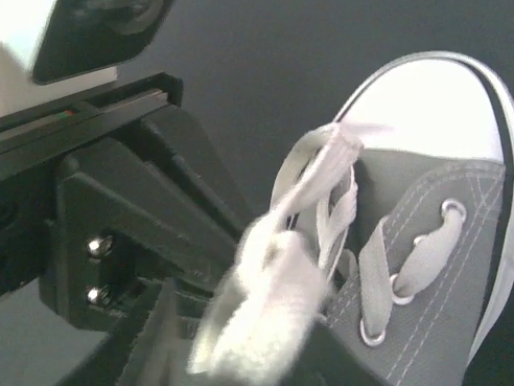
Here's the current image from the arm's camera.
is the sneaker left of the jaws
(yes/no) Answer: No.
Quick one: lateral offset from the jaws to the sole (metres)? Answer: Right: 0.098 m.
From the camera, how far is the sole (metres)? Answer: Roughly 0.135 m.
